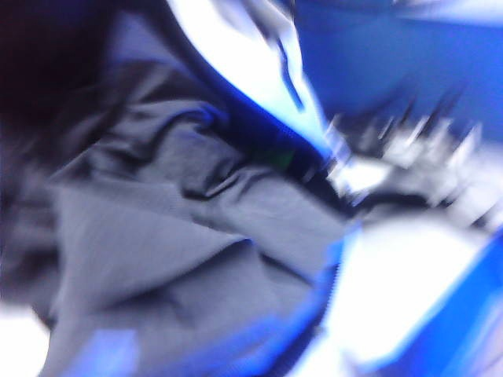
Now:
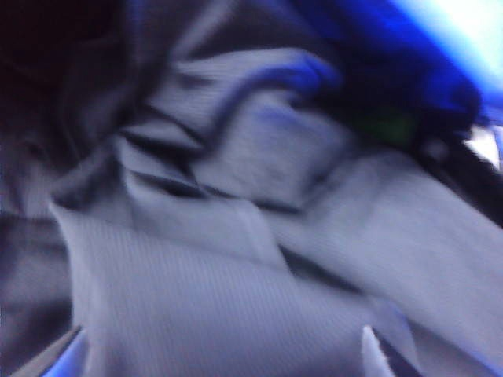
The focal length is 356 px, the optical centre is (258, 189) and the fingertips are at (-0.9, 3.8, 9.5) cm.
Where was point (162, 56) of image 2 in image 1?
[122, 101]
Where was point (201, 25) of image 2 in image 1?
[147, 85]
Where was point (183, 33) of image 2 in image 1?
[136, 88]
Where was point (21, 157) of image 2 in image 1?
[20, 162]
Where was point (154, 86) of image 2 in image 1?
[115, 119]
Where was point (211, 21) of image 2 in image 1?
[154, 83]
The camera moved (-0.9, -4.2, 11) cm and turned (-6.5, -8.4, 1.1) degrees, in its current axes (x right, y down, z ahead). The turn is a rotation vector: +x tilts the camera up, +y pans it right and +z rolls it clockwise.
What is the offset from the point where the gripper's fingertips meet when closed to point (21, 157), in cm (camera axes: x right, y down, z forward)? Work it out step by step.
Match in image 1: (20, 162)
Lens distortion: small
With the camera's turn undone = (20, 162) rotated by (6.5, 8.4, -1.1) degrees = (86, 128)
Shift in x = 86 - 21 = 65 px
Pixels from centre = 86 - 258 = -172 px
Depth = (focal length * move right - pixels from centre * move ahead) / shift = (356 * (-0.9) - (-172) * 11) / 65 = (-320.4 - (-1892)) / 65 = 1571.6 / 65 = 24.2 cm
Right of the camera = (x - centre x) * depth / focal length = (21 - 258) * 24.2 / 356 = -16.1 cm
Down from the camera = (y - centre y) * depth / focal length = (157 - 189) * 24.2 / 356 = -2.2 cm
From the fingertips = (right, down, depth) - fingertips = (-16.1, -2.2, 24.2) - (-0.9, 3.8, 9.5) = (-15.2, -6.0, 14.7) cm
Would the fingertips close on that exact spot? no
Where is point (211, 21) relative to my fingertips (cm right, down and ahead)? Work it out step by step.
Match in image 1: (154, 83)
Lens distortion: too large to triangulate
Depth by eye: about 23.2 cm
Right of the camera = (x - centre x) * depth / focal length = (211 - 258) * 23.2 / 356 = -3.1 cm
Down from the camera = (y - centre y) * depth / focal length = (21 - 189) * 23.2 / 356 = -10.9 cm
From the fingertips = (right, down, depth) - fingertips = (-3.1, -10.9, 23.2) - (-0.9, 3.8, 9.5) = (-2.2, -14.7, 13.7) cm
Would the fingertips close on that exact spot? no
